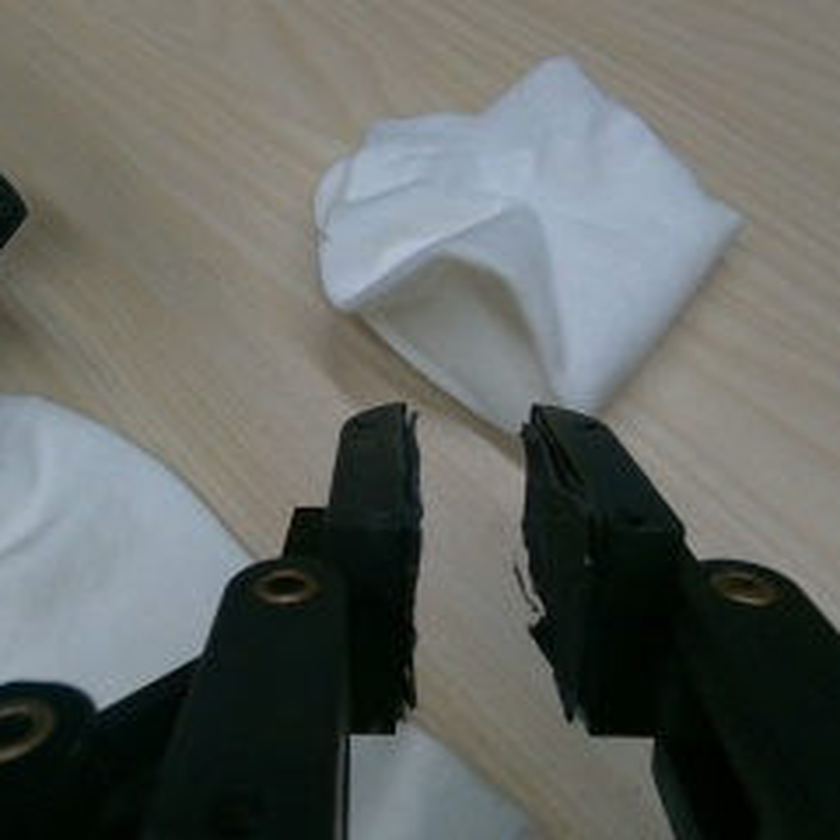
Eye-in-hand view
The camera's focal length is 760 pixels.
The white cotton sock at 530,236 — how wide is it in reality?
Approx. 89 mm

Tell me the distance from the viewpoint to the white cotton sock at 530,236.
Approx. 171 mm

